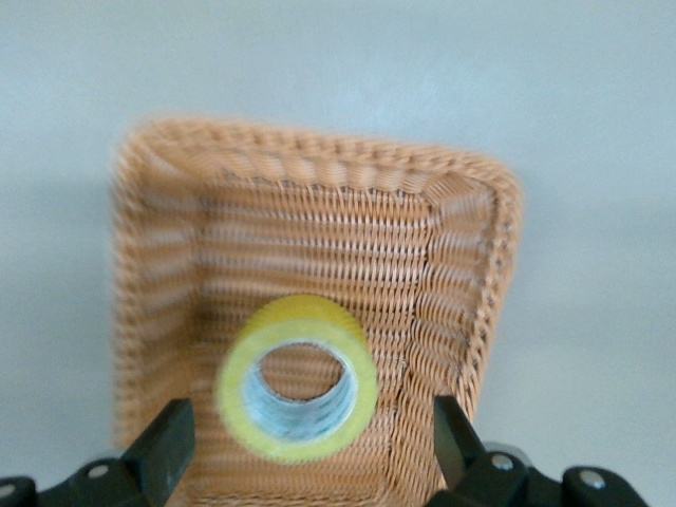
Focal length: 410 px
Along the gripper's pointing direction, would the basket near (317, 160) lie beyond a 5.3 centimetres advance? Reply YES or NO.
YES

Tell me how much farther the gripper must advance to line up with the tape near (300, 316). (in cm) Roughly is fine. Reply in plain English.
Looks like 11 centimetres.

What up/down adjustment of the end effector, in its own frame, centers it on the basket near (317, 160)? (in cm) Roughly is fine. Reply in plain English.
You'd move 11 centimetres up.

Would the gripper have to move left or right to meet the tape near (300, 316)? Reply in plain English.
Confirmed: left.

